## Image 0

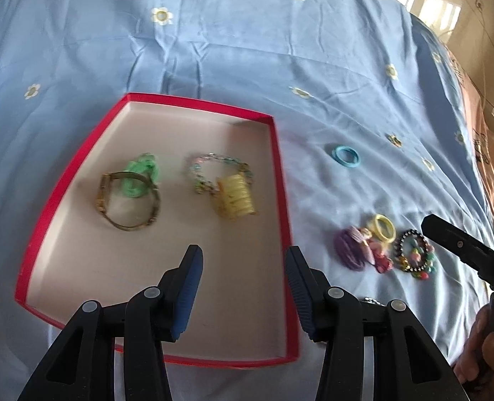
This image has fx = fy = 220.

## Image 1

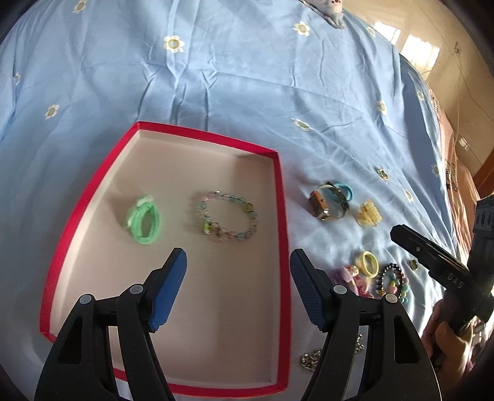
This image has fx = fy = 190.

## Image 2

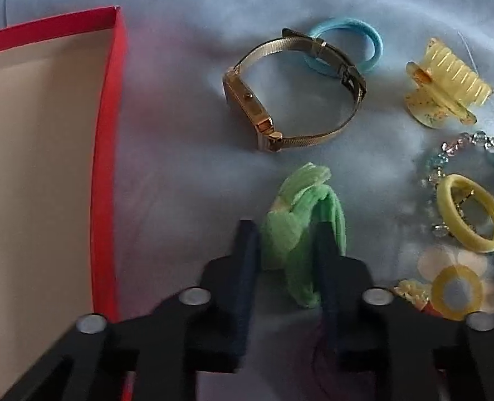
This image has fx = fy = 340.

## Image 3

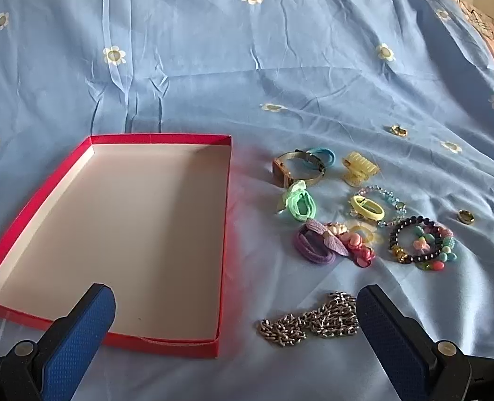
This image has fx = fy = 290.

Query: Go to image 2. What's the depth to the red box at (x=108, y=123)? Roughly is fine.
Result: 14 cm.
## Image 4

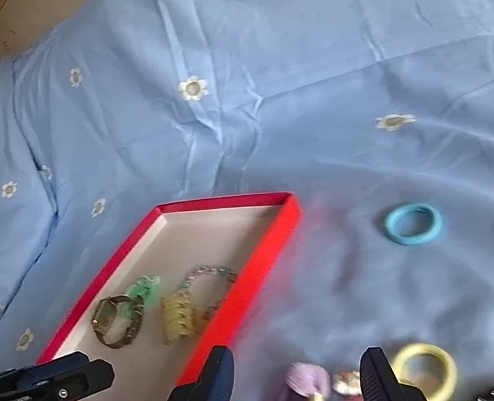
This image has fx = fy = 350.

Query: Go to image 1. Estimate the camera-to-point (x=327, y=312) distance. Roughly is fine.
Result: 6 cm.
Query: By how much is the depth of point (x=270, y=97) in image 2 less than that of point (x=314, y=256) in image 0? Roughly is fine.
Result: 4 cm.
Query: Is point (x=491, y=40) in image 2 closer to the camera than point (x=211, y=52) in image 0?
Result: Yes.
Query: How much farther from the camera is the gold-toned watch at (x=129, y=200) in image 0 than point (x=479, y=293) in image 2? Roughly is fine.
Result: 7 cm.
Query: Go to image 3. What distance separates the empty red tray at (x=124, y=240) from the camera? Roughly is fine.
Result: 25 cm.
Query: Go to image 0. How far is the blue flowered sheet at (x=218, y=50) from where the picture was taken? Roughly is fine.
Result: 36 cm.
